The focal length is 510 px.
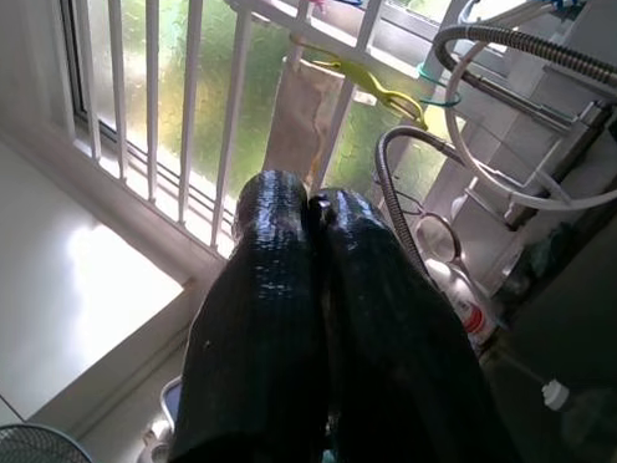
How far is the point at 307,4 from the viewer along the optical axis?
0.68 metres

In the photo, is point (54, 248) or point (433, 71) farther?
point (54, 248)

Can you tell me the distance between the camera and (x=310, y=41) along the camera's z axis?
0.71 metres

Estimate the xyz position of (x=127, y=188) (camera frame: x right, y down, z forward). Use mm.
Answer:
(-429, -102, 1149)

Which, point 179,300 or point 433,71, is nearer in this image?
point 433,71

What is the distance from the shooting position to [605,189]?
0.55m

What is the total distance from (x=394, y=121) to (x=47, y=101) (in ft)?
3.02

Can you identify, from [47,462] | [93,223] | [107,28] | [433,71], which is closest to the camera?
[433,71]

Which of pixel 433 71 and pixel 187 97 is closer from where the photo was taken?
pixel 433 71

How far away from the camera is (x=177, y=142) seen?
104.5cm

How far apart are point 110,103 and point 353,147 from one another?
0.65 metres

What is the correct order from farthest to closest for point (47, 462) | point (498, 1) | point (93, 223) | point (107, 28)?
point (93, 223) → point (107, 28) → point (47, 462) → point (498, 1)

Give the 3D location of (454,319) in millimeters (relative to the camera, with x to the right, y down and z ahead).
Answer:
(19, 12, 67)

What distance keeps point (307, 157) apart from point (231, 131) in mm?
165

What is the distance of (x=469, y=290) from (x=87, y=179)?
980mm

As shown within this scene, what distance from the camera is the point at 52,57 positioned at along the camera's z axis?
112.5cm

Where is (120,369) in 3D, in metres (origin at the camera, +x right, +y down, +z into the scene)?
(-0.426, 0.309, 1.115)

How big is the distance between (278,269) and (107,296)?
1.14 meters

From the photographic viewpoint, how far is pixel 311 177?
0.84m

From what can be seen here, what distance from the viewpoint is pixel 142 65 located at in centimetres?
97.9

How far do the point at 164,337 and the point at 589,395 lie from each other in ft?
3.04

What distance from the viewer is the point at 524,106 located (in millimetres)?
535

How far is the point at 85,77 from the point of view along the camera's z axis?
1.07 m
